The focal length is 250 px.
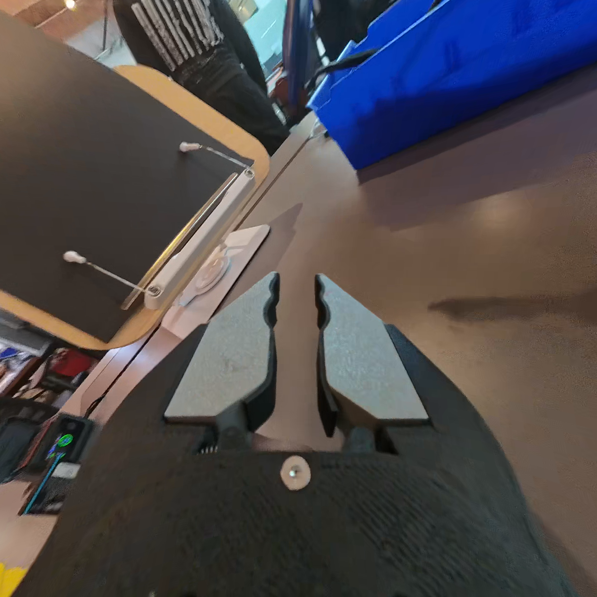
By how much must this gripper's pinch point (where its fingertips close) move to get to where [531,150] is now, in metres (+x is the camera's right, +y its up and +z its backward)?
(0.182, 0.101, -0.043)

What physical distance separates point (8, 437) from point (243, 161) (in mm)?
491

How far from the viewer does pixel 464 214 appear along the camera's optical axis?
0.20 meters

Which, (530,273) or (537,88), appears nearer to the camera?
(530,273)

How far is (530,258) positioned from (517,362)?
0.222ft

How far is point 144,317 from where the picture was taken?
0.857 ft

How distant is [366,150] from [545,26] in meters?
0.17

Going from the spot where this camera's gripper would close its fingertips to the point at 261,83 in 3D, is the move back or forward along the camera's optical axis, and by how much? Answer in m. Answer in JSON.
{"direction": "forward", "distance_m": 0.991}

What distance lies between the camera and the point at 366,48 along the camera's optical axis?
0.38 m

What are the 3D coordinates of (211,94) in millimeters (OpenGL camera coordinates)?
(-347, 813, -1001)

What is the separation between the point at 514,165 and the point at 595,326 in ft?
0.48

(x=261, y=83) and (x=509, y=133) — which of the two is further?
(x=261, y=83)

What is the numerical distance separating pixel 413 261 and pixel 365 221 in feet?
0.30

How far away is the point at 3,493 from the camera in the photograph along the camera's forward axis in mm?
437

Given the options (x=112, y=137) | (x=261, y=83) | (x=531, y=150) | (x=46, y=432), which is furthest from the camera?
(x=261, y=83)

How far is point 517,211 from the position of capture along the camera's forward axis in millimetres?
173

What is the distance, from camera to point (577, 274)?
13.1 centimetres

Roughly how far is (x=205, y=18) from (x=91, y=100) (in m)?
1.01

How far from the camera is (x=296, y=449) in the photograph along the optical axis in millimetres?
167

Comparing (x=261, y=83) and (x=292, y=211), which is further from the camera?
(x=261, y=83)

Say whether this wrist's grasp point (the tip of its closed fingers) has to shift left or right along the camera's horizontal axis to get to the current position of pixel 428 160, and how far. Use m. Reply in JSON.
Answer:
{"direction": "right", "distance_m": 0.139}

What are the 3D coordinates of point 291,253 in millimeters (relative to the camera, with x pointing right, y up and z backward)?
(-10, 59, -327)

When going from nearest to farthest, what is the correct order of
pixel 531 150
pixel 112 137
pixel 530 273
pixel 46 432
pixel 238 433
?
pixel 238 433, pixel 530 273, pixel 531 150, pixel 112 137, pixel 46 432

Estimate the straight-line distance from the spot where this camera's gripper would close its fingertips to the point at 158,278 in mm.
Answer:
177

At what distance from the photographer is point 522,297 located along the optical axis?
0.14 metres

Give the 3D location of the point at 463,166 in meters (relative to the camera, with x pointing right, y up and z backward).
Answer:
(0.152, 0.121, -0.230)

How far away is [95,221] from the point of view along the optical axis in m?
0.27
